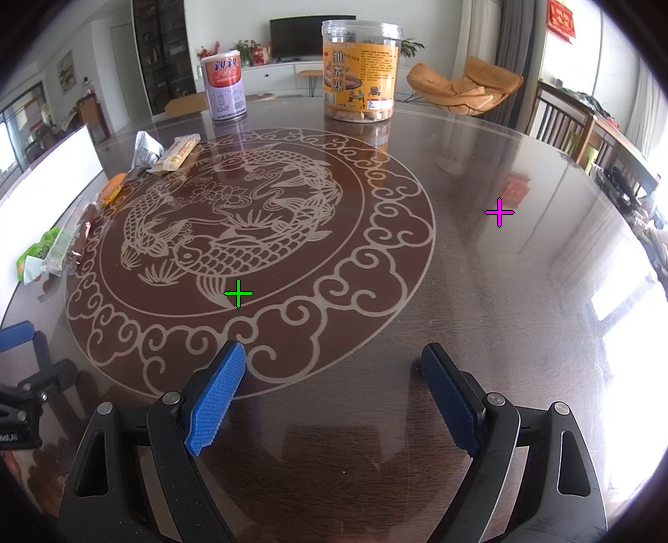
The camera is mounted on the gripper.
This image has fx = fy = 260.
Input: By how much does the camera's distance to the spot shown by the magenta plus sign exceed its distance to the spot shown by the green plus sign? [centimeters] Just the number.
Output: 5
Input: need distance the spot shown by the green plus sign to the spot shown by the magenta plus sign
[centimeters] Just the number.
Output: 23
